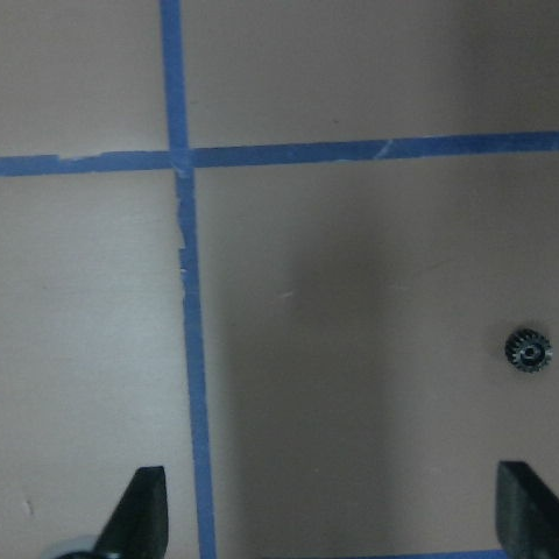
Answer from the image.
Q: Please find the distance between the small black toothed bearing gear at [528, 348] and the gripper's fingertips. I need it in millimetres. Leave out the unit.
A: 178
